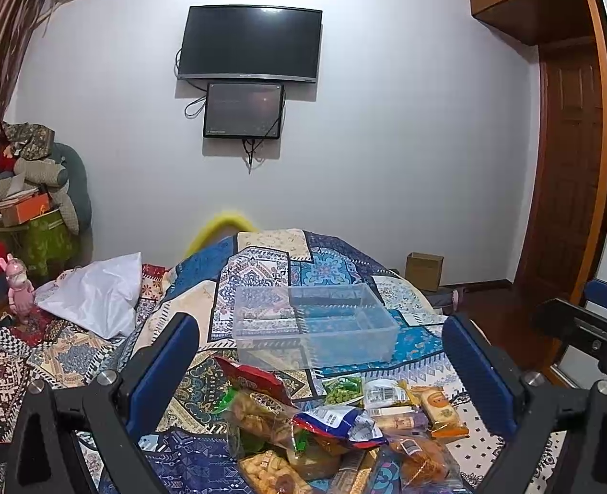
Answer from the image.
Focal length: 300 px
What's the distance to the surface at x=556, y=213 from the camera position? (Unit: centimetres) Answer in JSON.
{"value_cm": 148.7}

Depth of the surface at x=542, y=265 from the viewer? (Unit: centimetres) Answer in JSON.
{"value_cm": 163.1}

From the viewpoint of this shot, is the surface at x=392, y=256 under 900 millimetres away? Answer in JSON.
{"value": false}

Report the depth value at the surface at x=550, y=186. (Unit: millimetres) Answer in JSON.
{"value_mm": 1525}

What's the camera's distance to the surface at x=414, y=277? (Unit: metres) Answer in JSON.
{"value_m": 1.522}

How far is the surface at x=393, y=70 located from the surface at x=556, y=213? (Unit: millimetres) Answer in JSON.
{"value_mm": 1495}

